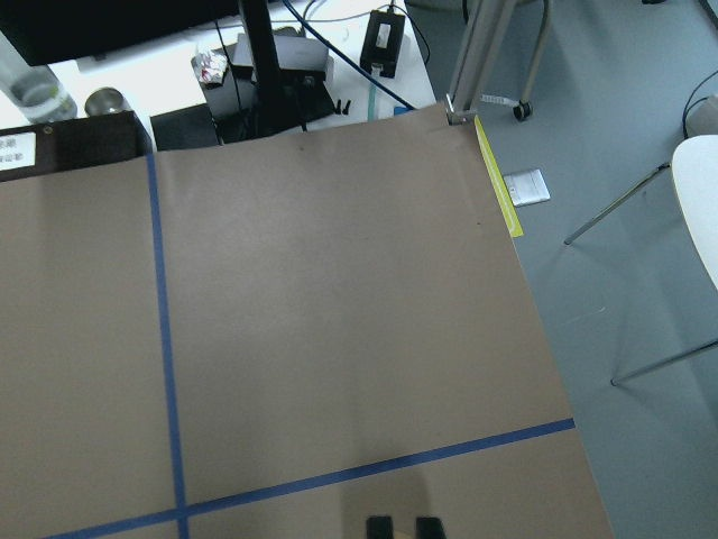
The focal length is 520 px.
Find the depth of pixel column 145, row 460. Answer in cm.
50.8 centimeters
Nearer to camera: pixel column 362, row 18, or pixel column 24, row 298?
pixel column 24, row 298
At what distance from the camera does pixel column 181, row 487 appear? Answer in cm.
50.0 centimeters
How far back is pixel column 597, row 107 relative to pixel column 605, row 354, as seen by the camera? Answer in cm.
29.2 centimeters
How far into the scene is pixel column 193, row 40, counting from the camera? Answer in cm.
81.9 centimeters
